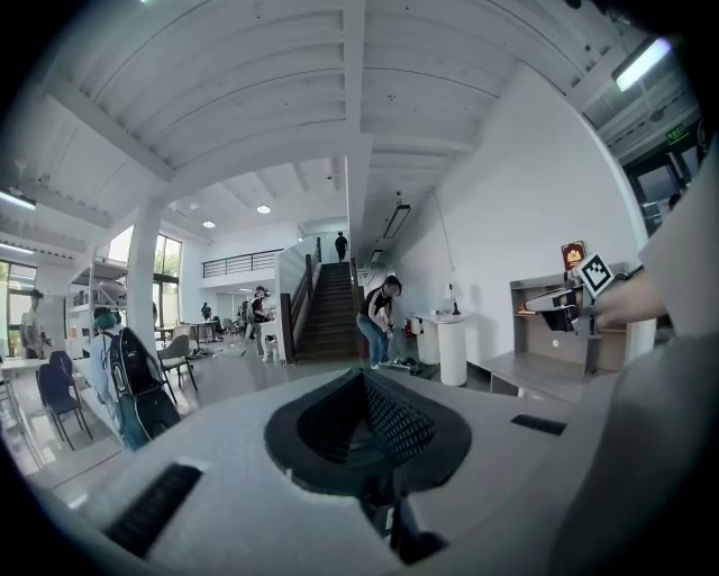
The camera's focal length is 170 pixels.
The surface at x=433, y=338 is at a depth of 219 centimeters.
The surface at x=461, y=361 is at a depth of 157 centimeters.
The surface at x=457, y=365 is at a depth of 157 centimeters.
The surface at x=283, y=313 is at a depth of 286 centimeters.
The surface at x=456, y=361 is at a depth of 157 centimeters.
